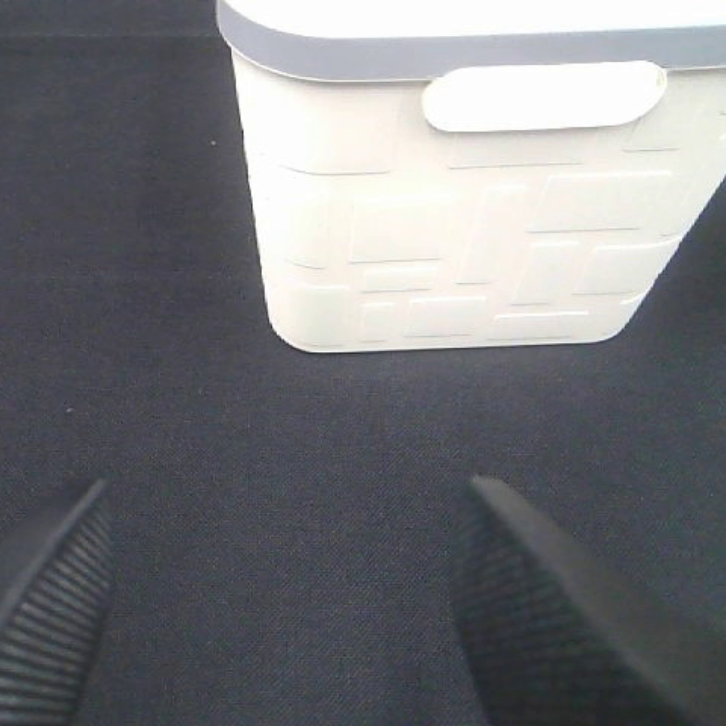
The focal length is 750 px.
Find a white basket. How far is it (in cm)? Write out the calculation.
Pixel: (478, 195)
Edge pixels: (248, 176), (725, 176)
Size in pixels = 725 - 248 = 477 px
Actual size ≈ 21.2 cm
Distance = focal length × actual size / size in pixels = 750 × 21.2 / 477 = 33.3 cm
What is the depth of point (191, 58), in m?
0.633
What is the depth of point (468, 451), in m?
0.411
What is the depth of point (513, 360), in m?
0.449
